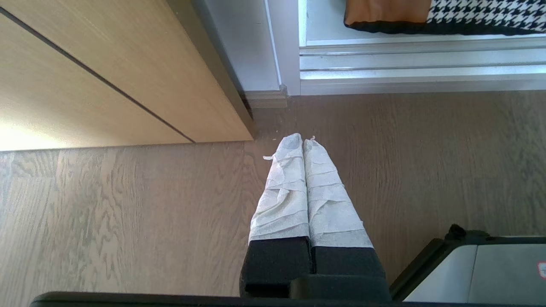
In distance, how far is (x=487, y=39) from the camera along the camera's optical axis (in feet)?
2.068

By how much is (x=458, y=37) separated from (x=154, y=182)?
2.695 ft

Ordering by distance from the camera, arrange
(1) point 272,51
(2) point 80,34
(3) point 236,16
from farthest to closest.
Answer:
(1) point 272,51
(3) point 236,16
(2) point 80,34

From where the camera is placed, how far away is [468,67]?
633 mm

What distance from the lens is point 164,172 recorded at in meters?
0.720

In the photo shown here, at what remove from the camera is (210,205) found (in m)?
0.691

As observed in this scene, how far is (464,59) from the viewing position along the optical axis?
633 millimetres

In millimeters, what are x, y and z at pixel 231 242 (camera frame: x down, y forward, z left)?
(205, 667, 101)

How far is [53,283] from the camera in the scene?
0.679m

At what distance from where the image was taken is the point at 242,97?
0.693 meters

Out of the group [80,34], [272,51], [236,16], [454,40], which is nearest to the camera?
[80,34]

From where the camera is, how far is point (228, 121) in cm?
57.1

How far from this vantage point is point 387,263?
2.055ft

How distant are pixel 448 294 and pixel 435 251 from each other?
0.061 m

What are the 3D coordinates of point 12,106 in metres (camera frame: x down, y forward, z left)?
(-0.089, 0.482, 0.458)

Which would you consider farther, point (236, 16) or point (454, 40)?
point (454, 40)

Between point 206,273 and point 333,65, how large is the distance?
58.8 cm

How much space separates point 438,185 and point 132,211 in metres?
0.761

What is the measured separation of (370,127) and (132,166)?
2.067 feet

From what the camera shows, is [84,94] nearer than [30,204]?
Yes

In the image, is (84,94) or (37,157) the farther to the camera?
(37,157)

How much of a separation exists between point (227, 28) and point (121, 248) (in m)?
0.582

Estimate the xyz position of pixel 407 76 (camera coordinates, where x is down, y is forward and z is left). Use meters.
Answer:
(-0.191, 0.652, -0.319)
